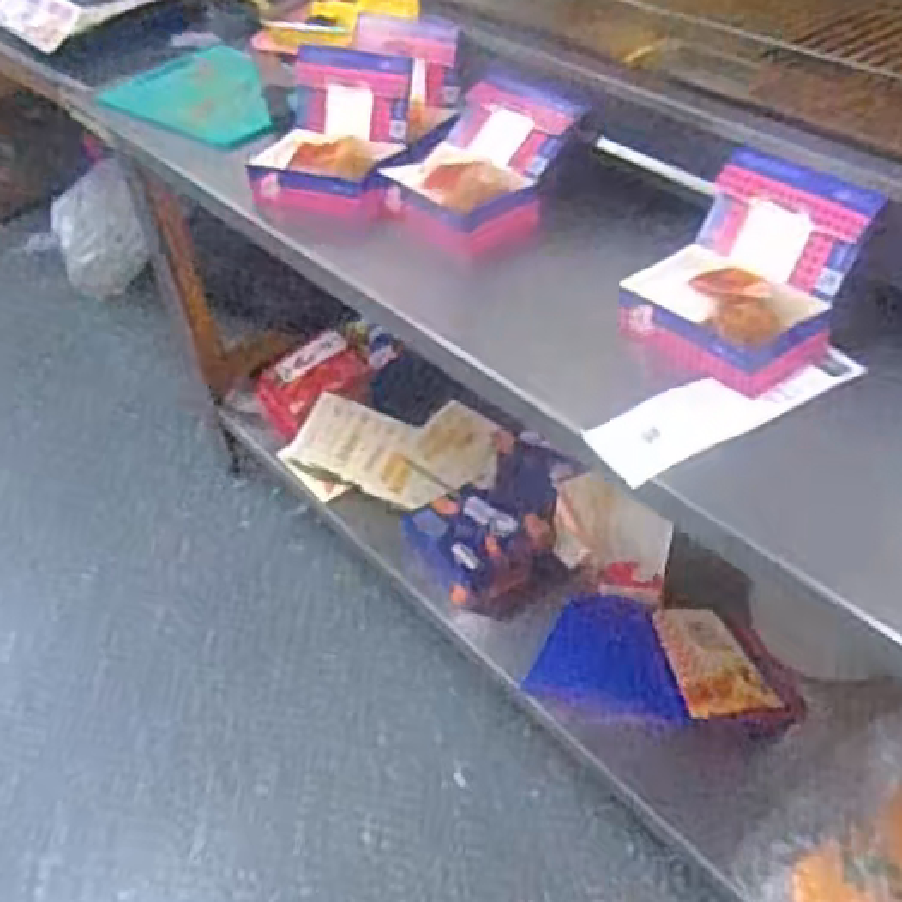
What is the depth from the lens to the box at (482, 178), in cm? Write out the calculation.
Edges: (521, 82), (449, 252)
True size across the view ~ 22.1 cm
Apparent size = sqrt((521 - 449)**2 + (252 - 82)**2) = 185 px
Focal length ~ 1110 px
Depth = focal length * true size / apparent size = 1110 * 22.1 / 185 = 132.6 cm
